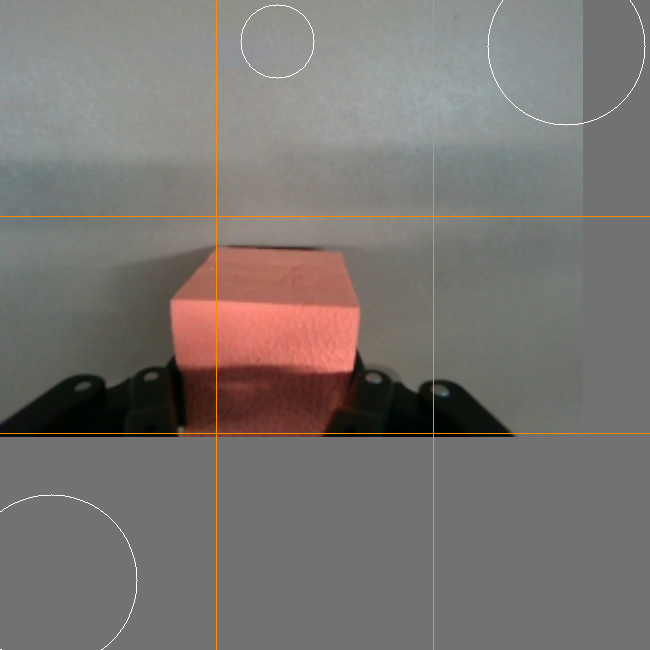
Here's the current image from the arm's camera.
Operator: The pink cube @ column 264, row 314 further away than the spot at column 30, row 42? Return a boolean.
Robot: false
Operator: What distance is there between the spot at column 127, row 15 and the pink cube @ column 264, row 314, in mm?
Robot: 138
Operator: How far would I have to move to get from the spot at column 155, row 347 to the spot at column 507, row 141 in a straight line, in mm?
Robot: 211
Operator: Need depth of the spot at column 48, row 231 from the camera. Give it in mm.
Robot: 162
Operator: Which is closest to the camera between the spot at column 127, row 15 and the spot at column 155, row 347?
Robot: spot at column 127, row 15
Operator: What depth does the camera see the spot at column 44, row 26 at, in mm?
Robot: 146
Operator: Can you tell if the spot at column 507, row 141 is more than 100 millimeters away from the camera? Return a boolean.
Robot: true
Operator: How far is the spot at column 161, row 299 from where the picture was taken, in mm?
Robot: 176
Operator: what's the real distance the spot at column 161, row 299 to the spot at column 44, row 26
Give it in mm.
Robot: 129
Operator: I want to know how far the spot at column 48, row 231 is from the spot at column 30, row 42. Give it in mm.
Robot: 81
